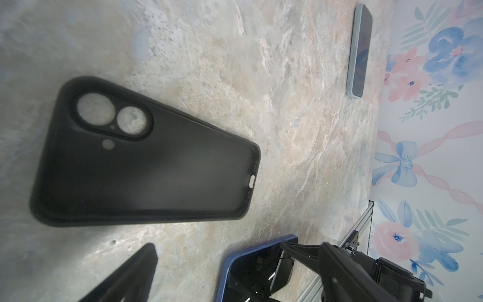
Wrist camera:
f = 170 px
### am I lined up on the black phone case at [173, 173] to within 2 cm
no

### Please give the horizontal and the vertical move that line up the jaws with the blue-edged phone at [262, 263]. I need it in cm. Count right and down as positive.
[3.3, 11.8]

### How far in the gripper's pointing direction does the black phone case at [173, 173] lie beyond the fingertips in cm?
4.7

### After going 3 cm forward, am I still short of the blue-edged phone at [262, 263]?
yes

